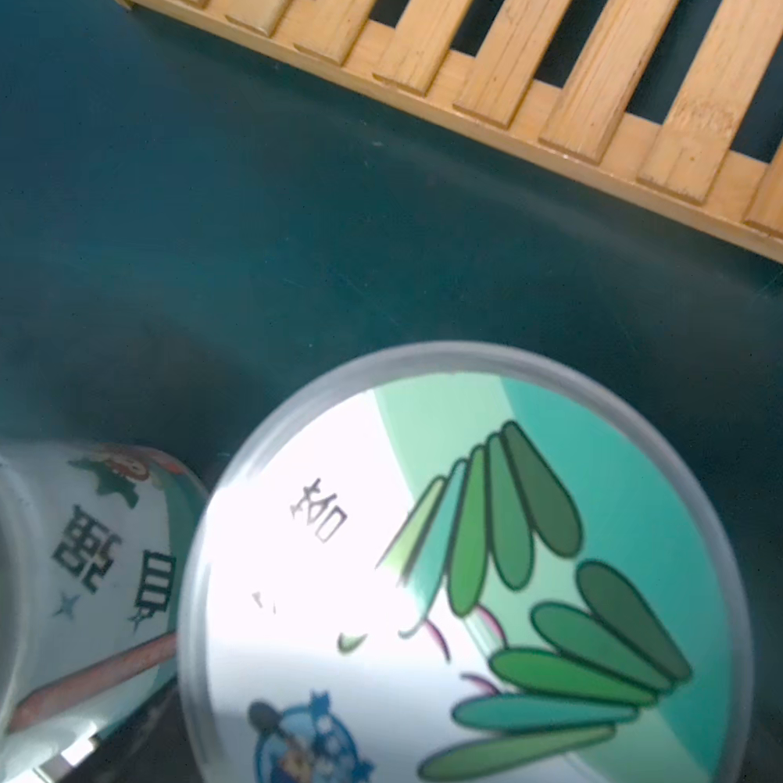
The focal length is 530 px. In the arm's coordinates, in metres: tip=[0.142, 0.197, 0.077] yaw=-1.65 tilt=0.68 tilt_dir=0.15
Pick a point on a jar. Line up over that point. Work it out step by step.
Jar: at (459, 613)
Spot straight below the gripper: (443, 702)
Gap right in the picture: about 0.007 m
Gap up in the picture: about 0.019 m
Picture right, in the arm's axes = (cos(yaw), sin(yaw)) = (cos(-1.65), sin(-1.65)) = (-0.079, -0.997)
Picture up, in the arm's axes = (-sin(yaw), cos(yaw)) = (0.997, -0.079)
Move = gap right * picture right + gap up * picture up = 0.007 * (-0.079, -0.997) + 0.019 * (0.997, -0.079) = (0.018, -0.008) m
Target = tip + move = (0.142, 0.197) + (0.018, -0.008) = (0.160, 0.189) m
Distance to move = sqrt(0.018^2 + (-0.008)^2) = 0.01970 m
Lined up before moving (within 0.02 m)? 0.01970 < 0.02, so yes
